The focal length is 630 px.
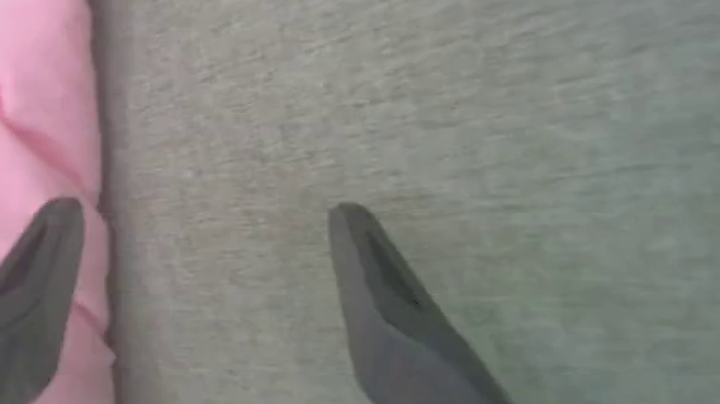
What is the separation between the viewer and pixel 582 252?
0.338 feet

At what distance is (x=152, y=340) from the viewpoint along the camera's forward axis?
161mm

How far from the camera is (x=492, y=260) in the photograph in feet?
0.36

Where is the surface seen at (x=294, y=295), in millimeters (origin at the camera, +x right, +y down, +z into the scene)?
(-14, 20, 132)

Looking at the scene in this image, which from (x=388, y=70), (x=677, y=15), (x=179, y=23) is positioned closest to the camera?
(x=677, y=15)

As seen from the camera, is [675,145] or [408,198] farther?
[408,198]

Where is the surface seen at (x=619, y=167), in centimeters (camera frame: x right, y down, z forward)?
(3.4, -0.5, 9.8)

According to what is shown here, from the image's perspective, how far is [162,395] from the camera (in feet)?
0.54

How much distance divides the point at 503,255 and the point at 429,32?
3.7cm

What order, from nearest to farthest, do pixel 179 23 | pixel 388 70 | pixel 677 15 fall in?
1. pixel 677 15
2. pixel 388 70
3. pixel 179 23

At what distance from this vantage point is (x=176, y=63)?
13.6 cm

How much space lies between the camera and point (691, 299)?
0.320 feet

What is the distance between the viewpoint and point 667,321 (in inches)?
3.93

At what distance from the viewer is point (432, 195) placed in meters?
0.11

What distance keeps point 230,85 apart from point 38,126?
5.1cm

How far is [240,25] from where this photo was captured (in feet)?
0.41

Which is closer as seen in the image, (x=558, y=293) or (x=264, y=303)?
(x=558, y=293)

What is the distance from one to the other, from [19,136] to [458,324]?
10.6cm

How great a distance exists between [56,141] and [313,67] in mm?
69

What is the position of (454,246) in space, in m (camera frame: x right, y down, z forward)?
(0.015, 0.007, 0.113)

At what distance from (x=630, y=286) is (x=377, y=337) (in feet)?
0.12

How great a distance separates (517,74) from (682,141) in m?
0.02

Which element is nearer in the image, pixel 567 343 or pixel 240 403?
pixel 567 343
